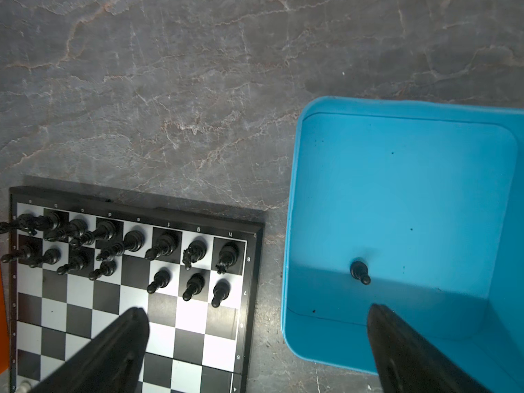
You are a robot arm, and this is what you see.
To be placed on the blue plastic tray at pixel (445,193), does the black pawn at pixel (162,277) have to go down or up in the frame?
up

In the photo, is the blue plastic tray at pixel (445,193) right or left of the black pawn?
right

The board at pixel (63,308) is the destination. Which way should the black pawn be pushed: left or right?
left

